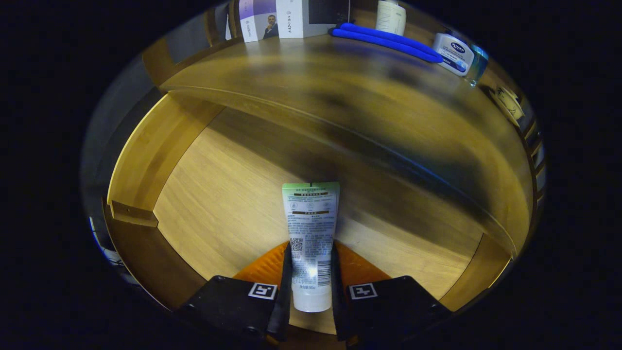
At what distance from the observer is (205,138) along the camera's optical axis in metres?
0.191

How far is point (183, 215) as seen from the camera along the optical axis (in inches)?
6.02

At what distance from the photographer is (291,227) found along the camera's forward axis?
4.88 inches

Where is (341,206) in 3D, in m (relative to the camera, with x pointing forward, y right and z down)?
(0.150, 0.026, 0.028)

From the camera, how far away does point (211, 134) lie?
192 mm

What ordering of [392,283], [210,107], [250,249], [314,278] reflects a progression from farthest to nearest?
[210,107]
[250,249]
[314,278]
[392,283]

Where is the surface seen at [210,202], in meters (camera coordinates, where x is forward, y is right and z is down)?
(0.158, -0.124, 0.029)

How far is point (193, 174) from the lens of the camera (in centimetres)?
17.2

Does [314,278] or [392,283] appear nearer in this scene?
[392,283]

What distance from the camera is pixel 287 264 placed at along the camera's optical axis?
0.337 ft

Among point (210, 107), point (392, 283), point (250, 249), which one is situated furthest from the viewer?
point (210, 107)

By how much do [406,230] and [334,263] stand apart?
86 millimetres

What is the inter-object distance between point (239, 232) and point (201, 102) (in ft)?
0.690

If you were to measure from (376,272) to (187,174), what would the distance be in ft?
0.827

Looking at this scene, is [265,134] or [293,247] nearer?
[293,247]

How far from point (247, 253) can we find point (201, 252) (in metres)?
0.070

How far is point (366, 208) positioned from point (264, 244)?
108mm

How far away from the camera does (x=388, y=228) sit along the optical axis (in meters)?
0.139

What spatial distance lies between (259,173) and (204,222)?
0.323 feet

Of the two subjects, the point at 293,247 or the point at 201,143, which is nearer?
the point at 293,247

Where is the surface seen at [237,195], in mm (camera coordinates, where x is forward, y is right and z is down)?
(159, -84, 18)

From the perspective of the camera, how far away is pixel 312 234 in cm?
12.3

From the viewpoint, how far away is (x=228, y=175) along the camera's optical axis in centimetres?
16.8
